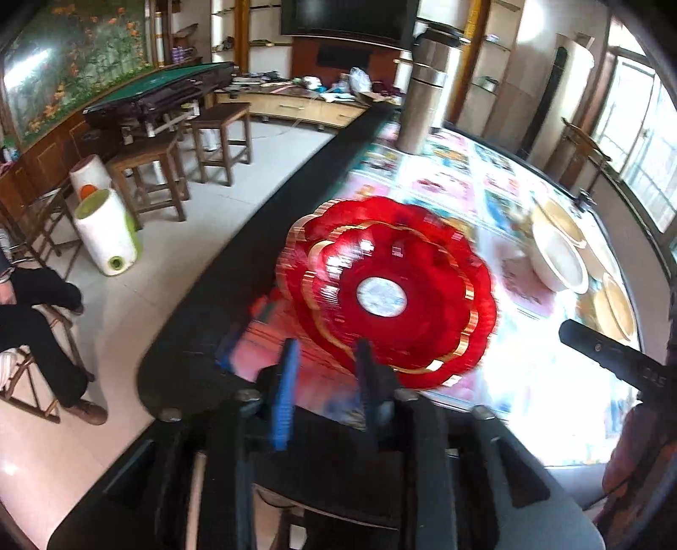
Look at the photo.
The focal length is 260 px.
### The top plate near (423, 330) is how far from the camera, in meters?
Around 0.22 meters.

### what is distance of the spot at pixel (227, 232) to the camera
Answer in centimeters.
Around 128 centimeters.

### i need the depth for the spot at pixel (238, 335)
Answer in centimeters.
The camera is 21 centimeters from the spot at pixel (238, 335).

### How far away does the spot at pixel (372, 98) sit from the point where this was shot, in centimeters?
It's roughly 180 centimeters from the lens.

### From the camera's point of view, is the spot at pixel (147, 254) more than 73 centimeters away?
Yes

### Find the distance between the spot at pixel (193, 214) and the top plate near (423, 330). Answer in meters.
Estimated: 1.47 meters.

